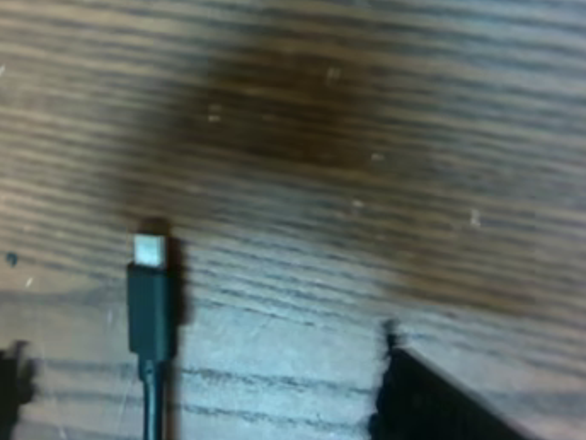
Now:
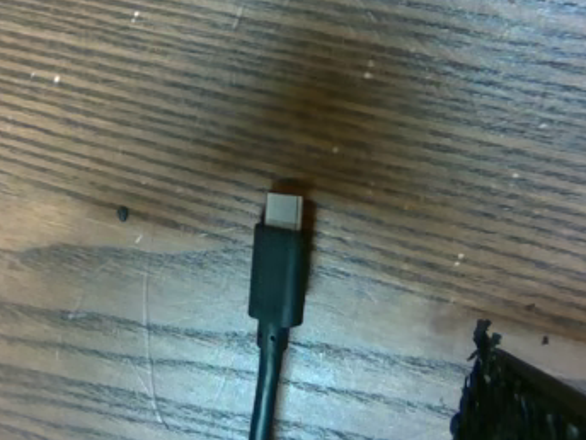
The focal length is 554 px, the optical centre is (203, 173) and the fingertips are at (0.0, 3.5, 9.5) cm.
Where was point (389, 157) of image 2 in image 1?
[244, 195]
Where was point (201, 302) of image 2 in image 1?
[94, 337]
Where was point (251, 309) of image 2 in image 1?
[131, 345]
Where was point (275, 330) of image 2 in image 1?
[152, 363]
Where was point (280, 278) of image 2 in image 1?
[150, 315]
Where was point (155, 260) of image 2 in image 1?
[47, 300]
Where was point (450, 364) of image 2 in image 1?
[321, 381]
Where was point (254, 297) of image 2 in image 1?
[132, 333]
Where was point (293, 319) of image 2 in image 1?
[168, 352]
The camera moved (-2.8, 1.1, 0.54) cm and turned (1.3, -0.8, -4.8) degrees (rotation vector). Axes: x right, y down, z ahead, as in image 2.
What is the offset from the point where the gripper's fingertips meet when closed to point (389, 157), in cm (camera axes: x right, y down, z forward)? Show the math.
In image 1: (244, 195)
Lens distortion: small
With the camera's turn undone = (244, 195) rotated by (-1.3, 0.8, 4.8) degrees = (249, 211)
Disparity in x = 249 - 389 = -140 px
Pixels from centre = 249 - 203 = 46 px
Depth = (focal length * move right - pixels from centre * move ahead) / disparity = (554 * (-2.8) - 46 * 0.54) / (-140) = (-1551.2 - 24.84) / (-140) = -1576.04 / (-140) = 11.3 cm
Right of the camera = (x - centre x) * depth / focal length = (389 - 203) * 11.3 / 554 = 3.8 cm
Down from the camera = (y - centre y) * depth / focal length = (157 - 173) * 11.3 / 554 = -0.3 cm
From the fingertips = (right, down, depth) - fingertips = (3.8, -0.3, 11.3) - (0.0, 3.5, 9.5) = (3.8, -3.8, 1.8) cm
Would closing now pinch that exact spot? no
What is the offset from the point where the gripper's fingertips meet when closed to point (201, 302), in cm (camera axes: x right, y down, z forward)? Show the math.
In image 1: (94, 337)
Lens distortion: small
With the camera's turn undone = (94, 337) rotated by (-1.3, 0.8, 4.8) degrees = (87, 341)
Disparity in x = 87 - 201 = -114 px
Pixels from centre = 87 - 203 = -116 px
Depth = (focal length * move right - pixels from centre * move ahead) / disparity = (554 * (-2.8) - (-116) * 0.54) / (-114) = (-1551.2 - (-62.64)) / (-114) = -1488.56 / (-114) = 13.1 cm
Right of the camera = (x - centre x) * depth / focal length = (201 - 203) * 13.1 / 554 = 0.0 cm
Down from the camera = (y - centre y) * depth / focal length = (302 - 173) * 13.1 / 554 = 3.1 cm
From the fingertips = (right, down, depth) - fingertips = (0.0, 3.1, 13.1) - (0.0, 3.5, 9.5) = (0.0, -0.4, 3.6) cm
Would closing now pinch that exact spot? no
